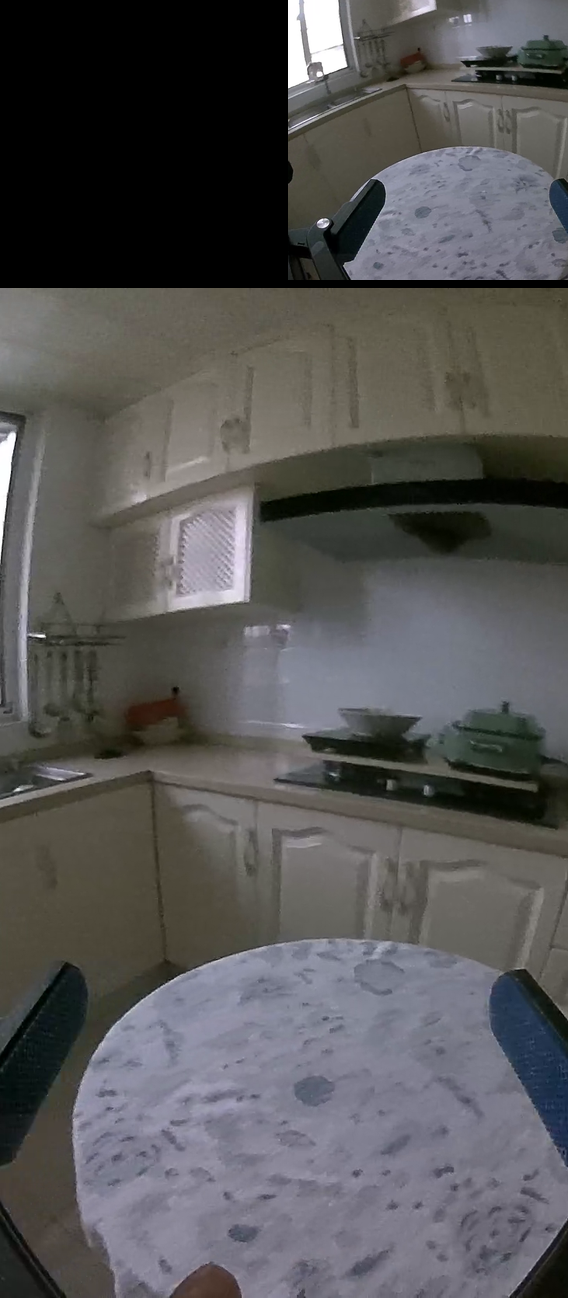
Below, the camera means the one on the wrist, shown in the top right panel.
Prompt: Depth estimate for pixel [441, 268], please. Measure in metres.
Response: Pixel [441, 268] sits 0.32 meters from the camera.

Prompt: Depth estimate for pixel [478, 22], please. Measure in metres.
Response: Pixel [478, 22] sits 1.40 meters from the camera.

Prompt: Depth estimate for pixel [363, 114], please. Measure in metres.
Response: Pixel [363, 114] sits 1.35 meters from the camera.

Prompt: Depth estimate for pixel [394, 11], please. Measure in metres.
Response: Pixel [394, 11] sits 1.65 meters from the camera.

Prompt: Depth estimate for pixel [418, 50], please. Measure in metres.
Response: Pixel [418, 50] sits 2.05 meters from the camera.

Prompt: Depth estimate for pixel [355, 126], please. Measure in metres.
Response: Pixel [355, 126] sits 1.33 meters from the camera.

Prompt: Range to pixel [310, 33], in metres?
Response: The depth of pixel [310, 33] is 1.47 meters.

